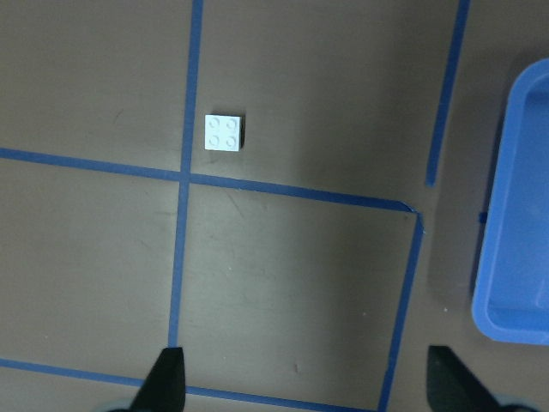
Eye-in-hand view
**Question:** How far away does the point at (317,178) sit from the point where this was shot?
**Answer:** 39.6 cm

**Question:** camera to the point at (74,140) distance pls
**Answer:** 39.4 cm

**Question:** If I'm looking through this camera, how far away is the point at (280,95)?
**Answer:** 38.0 cm

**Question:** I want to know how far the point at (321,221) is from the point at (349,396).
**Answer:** 20.6 cm

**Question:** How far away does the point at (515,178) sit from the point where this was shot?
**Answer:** 38.7 cm

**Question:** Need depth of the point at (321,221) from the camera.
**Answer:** 40.5 cm

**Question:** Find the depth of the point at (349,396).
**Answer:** 44.8 cm

